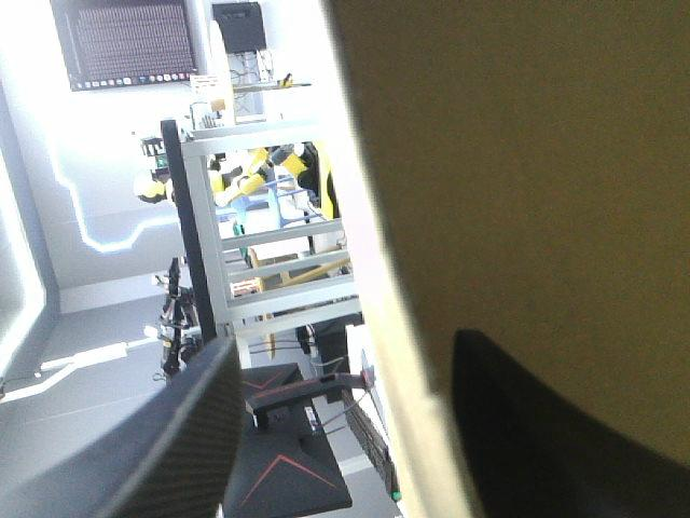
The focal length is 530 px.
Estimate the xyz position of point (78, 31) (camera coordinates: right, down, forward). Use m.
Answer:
(-1.871, -1.431, 3.840)

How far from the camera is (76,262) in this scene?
398.2 centimetres

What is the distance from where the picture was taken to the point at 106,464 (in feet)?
0.231

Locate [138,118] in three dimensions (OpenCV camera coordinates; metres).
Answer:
(-1.513, -0.855, 4.015)

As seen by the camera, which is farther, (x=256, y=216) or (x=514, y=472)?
(x=256, y=216)

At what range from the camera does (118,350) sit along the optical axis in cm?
194.1

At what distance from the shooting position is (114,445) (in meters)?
0.075

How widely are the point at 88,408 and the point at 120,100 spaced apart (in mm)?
2222

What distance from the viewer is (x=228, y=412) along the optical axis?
10.2 centimetres

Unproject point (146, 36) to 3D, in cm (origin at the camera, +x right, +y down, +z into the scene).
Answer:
(-144.8, -146.1, 400.2)

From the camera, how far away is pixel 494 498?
0.297 feet

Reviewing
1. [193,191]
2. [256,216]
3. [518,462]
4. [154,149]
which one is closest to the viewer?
[518,462]

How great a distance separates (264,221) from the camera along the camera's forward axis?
323.6 cm

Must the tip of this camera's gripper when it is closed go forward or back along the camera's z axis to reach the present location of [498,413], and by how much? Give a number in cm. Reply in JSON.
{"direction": "back", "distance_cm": 3.3}

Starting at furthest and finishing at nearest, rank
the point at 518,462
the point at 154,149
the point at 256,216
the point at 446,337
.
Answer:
the point at 256,216
the point at 154,149
the point at 446,337
the point at 518,462

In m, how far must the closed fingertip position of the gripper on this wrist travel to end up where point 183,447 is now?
0.048

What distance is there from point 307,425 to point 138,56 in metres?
3.512

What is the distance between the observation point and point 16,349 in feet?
10.625

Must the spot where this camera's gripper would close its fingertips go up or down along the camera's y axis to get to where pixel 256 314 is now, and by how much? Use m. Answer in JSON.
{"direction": "down", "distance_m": 0.221}

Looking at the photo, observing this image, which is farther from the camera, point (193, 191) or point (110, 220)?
point (110, 220)

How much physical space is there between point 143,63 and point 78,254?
1.510m

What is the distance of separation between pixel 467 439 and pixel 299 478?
126.7 centimetres

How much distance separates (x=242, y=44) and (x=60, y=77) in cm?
129.3

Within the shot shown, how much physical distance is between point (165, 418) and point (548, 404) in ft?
0.197

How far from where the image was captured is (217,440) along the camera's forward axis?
9.6cm

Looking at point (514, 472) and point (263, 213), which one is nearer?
point (514, 472)

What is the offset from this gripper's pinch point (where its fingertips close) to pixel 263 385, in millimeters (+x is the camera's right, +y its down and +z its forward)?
(-219, 400, 1383)
